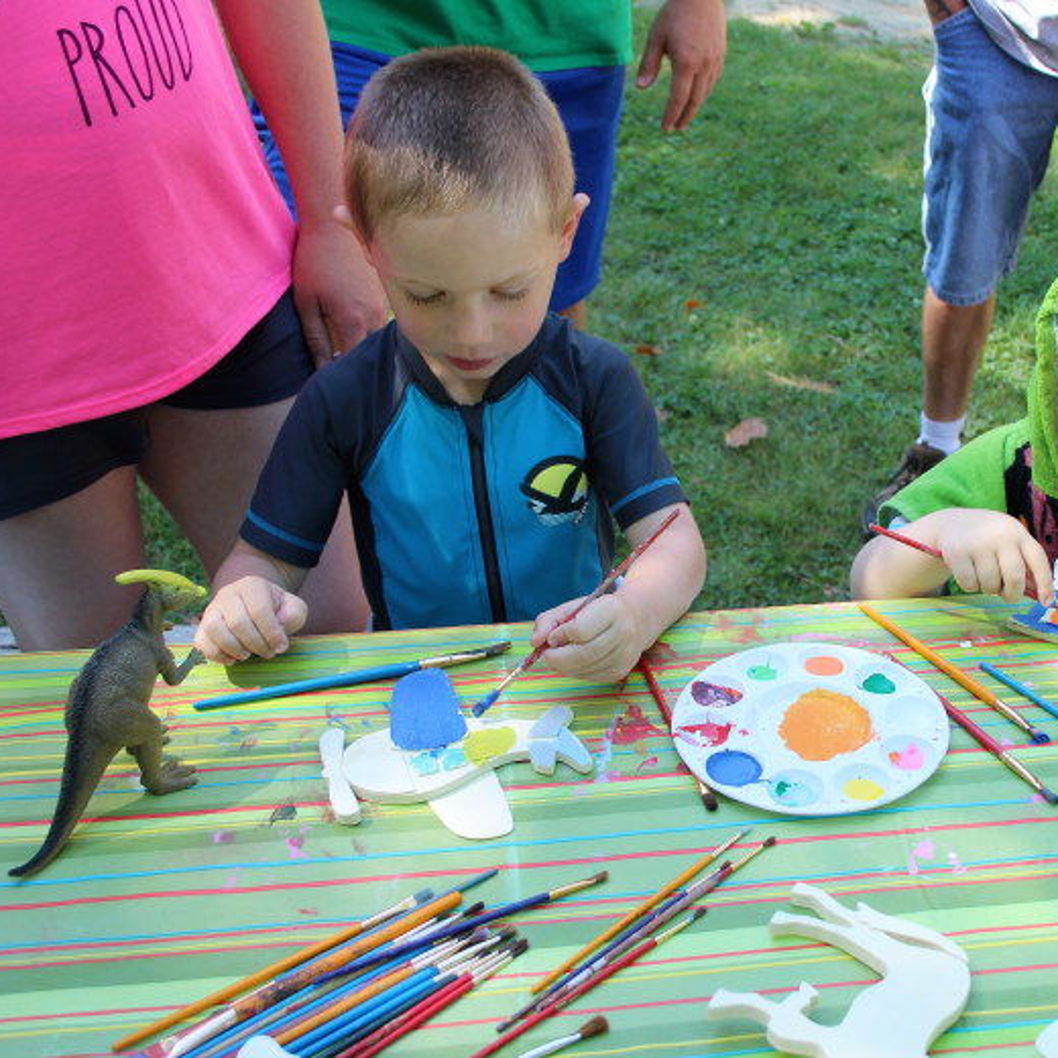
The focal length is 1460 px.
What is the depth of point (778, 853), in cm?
80.9
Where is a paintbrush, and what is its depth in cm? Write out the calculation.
Location: (353, 676)
Edges: (194, 704), (507, 648)
Apparent size = √((507 − 194)² + (704 − 648)²) = 318 px
Physical size ≈ 20.3 cm
Depth = focal length × physical size / apparent size = 1460 × 20.3 / 318 = 93.2 cm
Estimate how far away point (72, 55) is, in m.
0.974
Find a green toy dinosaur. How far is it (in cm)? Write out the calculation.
Location: (121, 709)
Edges: (23, 875), (173, 574)
Apparent size = √((173 − 23)² + (875 − 574)²) = 336 px
Physical size ≈ 18.7 cm
Depth = focal length × physical size / apparent size = 1460 × 18.7 / 336 = 81.3 cm
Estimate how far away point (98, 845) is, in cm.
80.9
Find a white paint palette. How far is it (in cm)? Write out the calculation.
Location: (810, 729)
Edges: (674, 723), (949, 735)
Apparent size = √((949 − 674)² + (735 − 723)²) = 275 px
Physical size ≈ 16.9 cm
Depth = focal length × physical size / apparent size = 1460 × 16.9 / 275 = 89.7 cm
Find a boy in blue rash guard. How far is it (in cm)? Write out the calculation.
Location: (464, 403)
Edges: (458, 49), (471, 623)
Apparent size = √((471 − 458)² + (623 − 49)²) = 574 px
Physical size ≈ 41.6 cm
Depth = focal length × physical size / apparent size = 1460 × 41.6 / 574 = 105.8 cm
